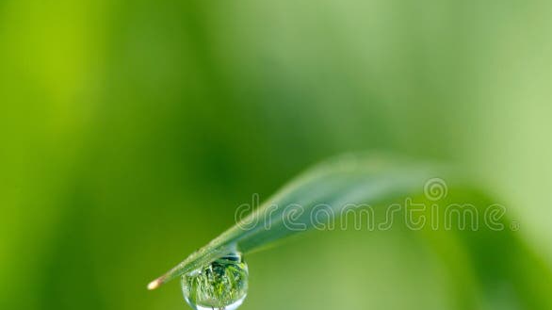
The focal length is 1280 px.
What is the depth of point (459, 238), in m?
0.061
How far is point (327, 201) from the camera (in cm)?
5.4
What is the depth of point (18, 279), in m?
0.071
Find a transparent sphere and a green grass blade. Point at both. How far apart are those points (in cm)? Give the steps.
Transparent sphere: pixel (217, 285), depth ≈ 5.4 cm
Green grass blade: pixel (309, 195), depth ≈ 5.4 cm
Difference in the image plane ≈ 0.5 cm
Depth difference = 5.4 - 5.4 = 0.0 cm
Distance = √(difference in the image plane² + depth difference²) = √(0.5² + 0.0²) = 0.5 cm
